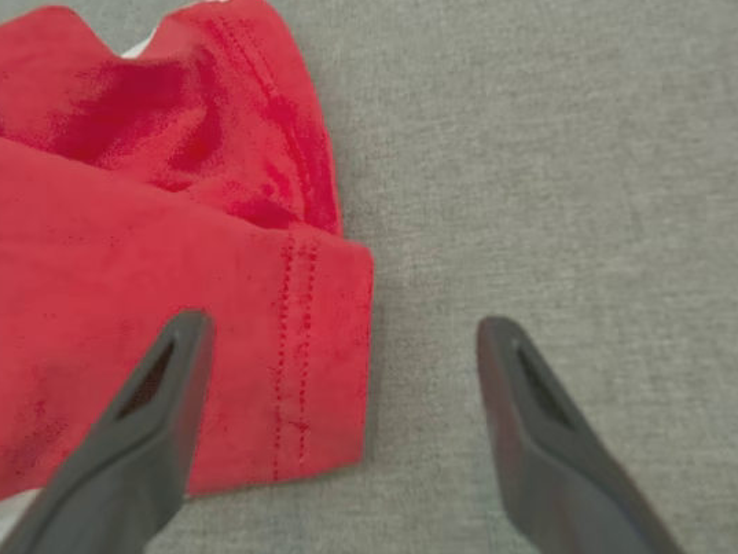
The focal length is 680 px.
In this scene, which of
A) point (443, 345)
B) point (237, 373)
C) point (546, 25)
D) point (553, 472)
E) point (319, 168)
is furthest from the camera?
point (546, 25)

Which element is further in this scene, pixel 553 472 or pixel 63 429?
pixel 63 429

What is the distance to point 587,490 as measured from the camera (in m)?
0.074

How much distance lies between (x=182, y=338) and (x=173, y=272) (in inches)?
2.06

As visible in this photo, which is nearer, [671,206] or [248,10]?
[671,206]

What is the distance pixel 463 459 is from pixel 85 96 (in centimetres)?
12.7

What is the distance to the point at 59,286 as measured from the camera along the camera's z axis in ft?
0.484

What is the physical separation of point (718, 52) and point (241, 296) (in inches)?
5.69

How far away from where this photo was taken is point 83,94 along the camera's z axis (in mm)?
167

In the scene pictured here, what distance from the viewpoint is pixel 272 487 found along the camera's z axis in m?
0.152

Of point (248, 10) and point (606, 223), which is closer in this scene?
point (606, 223)

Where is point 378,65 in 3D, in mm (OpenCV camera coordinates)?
(3, -66, 210)

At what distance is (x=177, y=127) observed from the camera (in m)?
0.178

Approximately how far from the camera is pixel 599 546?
68 millimetres

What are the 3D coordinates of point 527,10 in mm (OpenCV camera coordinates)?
(48, -82, 209)

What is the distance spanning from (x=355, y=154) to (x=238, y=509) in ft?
0.333

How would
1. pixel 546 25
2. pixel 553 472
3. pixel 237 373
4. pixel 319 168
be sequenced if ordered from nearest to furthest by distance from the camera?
pixel 553 472 < pixel 237 373 < pixel 319 168 < pixel 546 25

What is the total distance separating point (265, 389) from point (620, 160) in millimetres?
107

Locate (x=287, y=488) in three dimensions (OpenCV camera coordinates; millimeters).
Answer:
(-19, 48, 151)

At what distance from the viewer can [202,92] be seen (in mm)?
184

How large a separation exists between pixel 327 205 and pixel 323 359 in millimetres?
53

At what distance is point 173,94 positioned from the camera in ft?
0.590

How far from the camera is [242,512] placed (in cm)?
15.1
